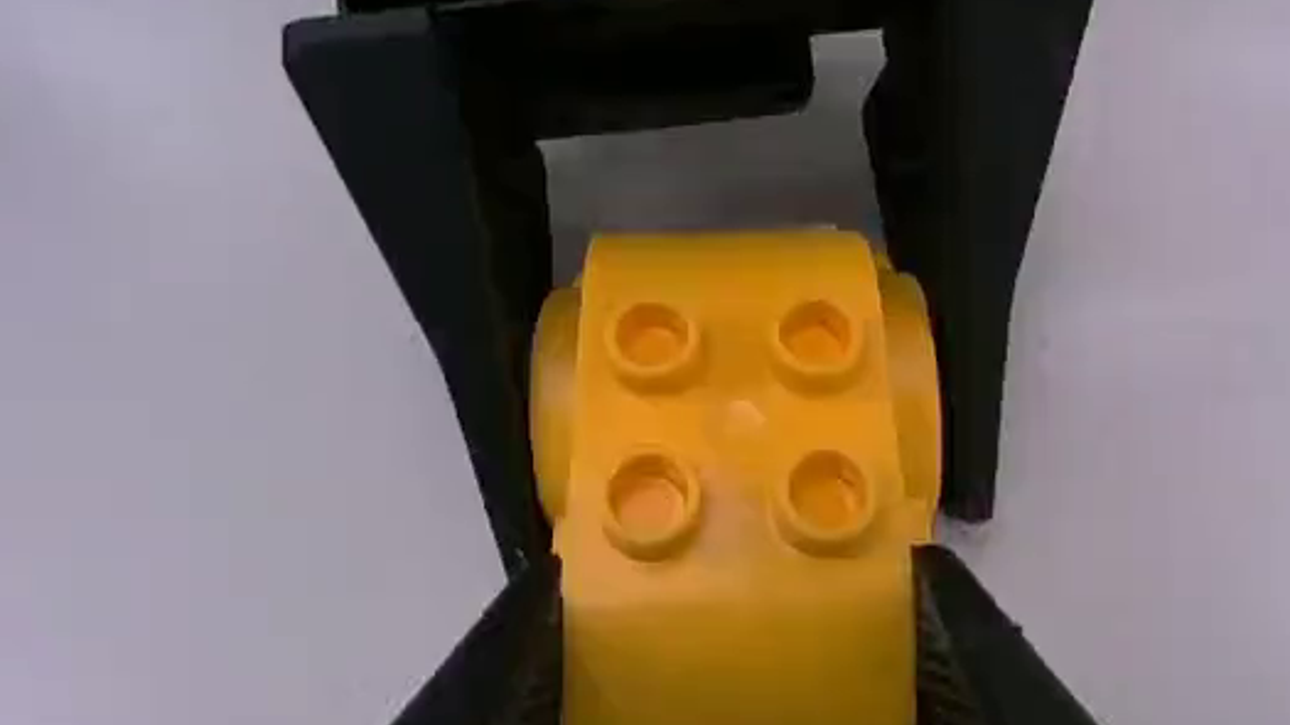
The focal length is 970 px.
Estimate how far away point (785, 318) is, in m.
0.10
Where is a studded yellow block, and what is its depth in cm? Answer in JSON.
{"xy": [735, 416], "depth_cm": 9.3}
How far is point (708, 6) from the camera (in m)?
0.13
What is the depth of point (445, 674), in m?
0.07
